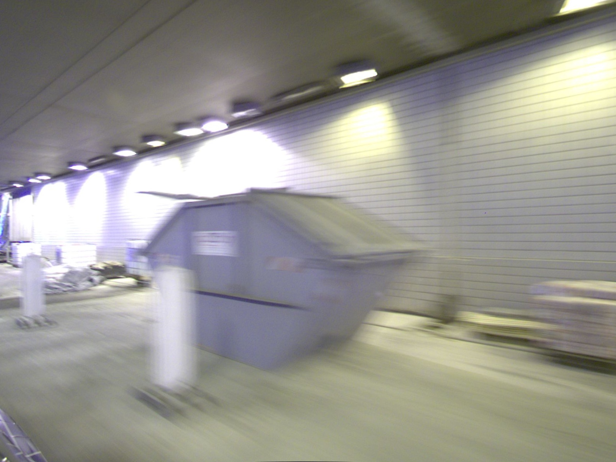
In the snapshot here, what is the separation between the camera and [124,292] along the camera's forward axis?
1047 cm

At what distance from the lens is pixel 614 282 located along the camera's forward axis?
444cm

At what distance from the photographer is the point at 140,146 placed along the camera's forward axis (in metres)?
13.0

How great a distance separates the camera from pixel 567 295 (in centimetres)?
437

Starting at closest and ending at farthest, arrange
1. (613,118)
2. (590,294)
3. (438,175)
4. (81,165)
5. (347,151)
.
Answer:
(590,294)
(613,118)
(438,175)
(347,151)
(81,165)

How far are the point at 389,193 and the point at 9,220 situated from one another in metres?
25.8

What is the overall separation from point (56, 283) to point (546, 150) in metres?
11.9

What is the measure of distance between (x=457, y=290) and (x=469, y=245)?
742mm

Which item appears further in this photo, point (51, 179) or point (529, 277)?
point (51, 179)

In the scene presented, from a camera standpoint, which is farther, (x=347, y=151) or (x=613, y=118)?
(x=347, y=151)

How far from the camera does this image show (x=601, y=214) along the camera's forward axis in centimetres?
513

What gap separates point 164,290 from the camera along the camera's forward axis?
10607 millimetres

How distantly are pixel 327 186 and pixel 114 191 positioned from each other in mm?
10692

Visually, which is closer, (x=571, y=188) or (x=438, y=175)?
(x=571, y=188)

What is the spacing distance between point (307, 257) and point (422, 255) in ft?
4.83

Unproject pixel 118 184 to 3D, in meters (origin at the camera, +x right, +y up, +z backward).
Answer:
(-7.37, 1.74, -14.92)

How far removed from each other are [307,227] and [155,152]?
35.6 ft

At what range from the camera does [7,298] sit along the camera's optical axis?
9606 millimetres

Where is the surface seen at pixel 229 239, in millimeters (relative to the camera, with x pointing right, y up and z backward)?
(-931, -95, -4546)

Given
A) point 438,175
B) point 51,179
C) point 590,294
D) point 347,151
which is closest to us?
point 590,294

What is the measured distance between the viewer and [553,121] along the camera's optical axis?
5492 mm

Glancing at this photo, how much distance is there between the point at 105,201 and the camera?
15.7m

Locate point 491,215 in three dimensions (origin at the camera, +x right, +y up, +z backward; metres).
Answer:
(2.88, 0.24, -6.04)
